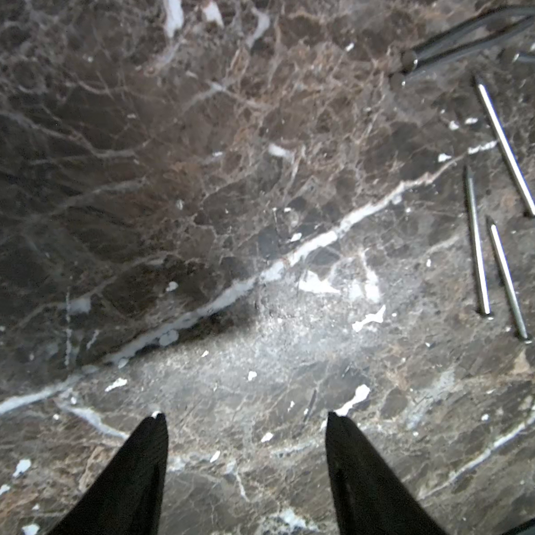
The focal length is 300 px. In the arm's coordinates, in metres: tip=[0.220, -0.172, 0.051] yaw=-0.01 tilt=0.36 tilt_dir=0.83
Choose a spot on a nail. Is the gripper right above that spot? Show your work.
Nail: at (533, 212)
Spot straight below the gripper: (226, 362)
Error right in the picture ~ 0.155 m
Error up in the picture ~ 0.060 m
Picture right, in the arm's axes = (cos(yaw), sin(yaw)) = (cos(-0.01), sin(-0.01)) = (1.000, -0.010)
Picture up, in the arm's axes = (-sin(yaw), cos(yaw)) = (0.010, 1.000)
Move = error right * picture right + error up * picture up = 0.155 * (1.000, -0.010) + 0.060 * (0.010, 1.000) = (0.156, 0.058) m
Target = tip + move = (0.220, -0.172) + (0.156, 0.058) = (0.376, -0.114) m
Length of the move = sqrt(0.156**2 + 0.058**2) = 0.166 m
Lined up (within 0.02 m)? 0.166 >= 0.02, so no
